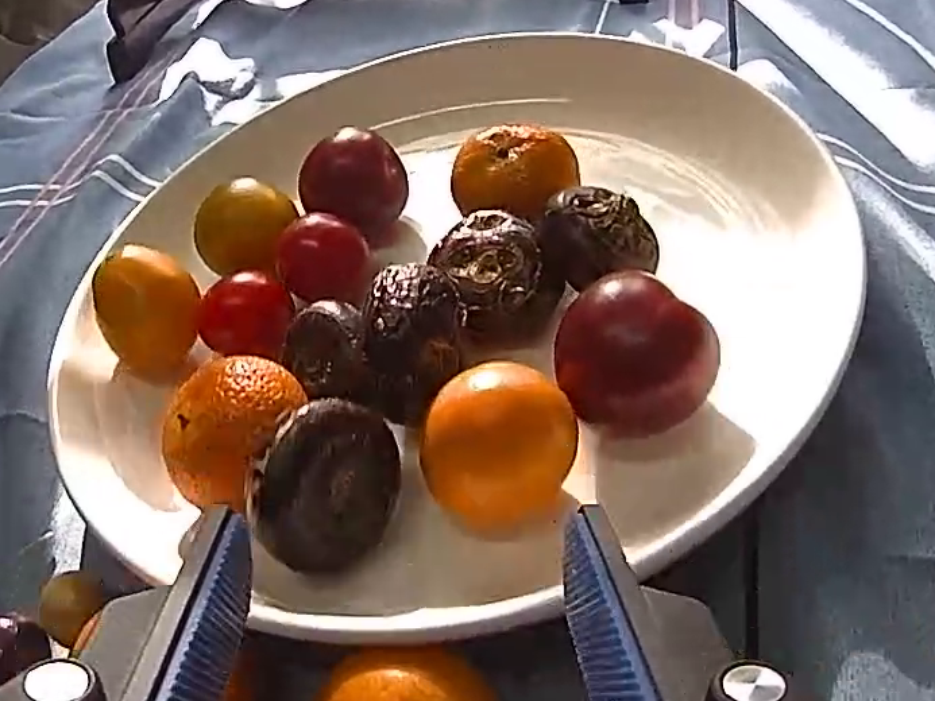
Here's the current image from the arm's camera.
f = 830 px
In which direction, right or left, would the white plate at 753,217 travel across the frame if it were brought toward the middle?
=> Left.
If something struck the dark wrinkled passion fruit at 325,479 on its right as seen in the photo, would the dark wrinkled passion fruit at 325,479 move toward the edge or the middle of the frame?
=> The edge.
